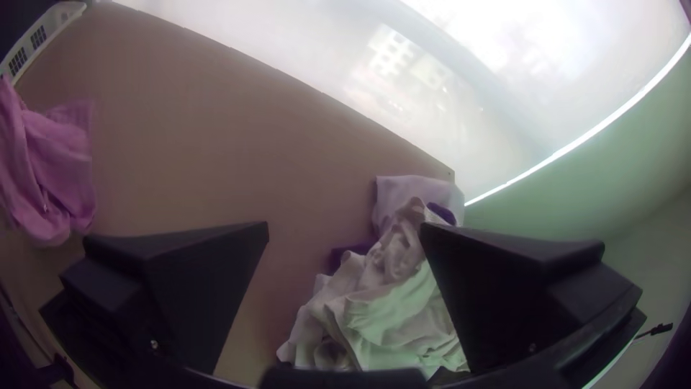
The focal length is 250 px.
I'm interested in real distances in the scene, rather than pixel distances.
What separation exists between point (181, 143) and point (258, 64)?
9.41 inches

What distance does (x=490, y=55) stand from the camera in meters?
0.451

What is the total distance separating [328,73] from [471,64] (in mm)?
364

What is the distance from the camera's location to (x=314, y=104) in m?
0.487

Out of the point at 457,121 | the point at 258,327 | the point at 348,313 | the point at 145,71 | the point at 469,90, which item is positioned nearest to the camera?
the point at 348,313

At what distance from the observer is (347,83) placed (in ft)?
2.079

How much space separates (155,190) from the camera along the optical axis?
285 millimetres

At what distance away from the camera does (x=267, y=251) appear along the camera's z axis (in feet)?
1.073

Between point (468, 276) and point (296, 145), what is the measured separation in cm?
38.9

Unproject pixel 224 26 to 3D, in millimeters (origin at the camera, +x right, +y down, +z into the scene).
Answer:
(-345, -393, 556)

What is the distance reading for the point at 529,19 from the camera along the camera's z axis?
1.133ft

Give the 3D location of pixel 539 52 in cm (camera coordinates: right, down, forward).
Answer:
(44.1, -25.7, 39.1)

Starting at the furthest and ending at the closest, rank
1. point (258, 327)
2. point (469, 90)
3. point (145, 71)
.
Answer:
1. point (469, 90)
2. point (145, 71)
3. point (258, 327)

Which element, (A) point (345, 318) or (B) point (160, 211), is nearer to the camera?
(A) point (345, 318)

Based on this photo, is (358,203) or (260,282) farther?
(358,203)

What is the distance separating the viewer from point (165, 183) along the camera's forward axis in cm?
29.7

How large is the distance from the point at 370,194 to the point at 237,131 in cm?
26.0

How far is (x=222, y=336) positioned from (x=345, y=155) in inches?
16.19

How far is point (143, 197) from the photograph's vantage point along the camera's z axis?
27.1 cm

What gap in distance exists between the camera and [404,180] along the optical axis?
444 mm

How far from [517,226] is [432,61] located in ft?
2.084

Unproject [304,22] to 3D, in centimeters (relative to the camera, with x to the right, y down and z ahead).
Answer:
(-10.2, -34.3, 51.9)

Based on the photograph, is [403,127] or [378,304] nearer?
[378,304]
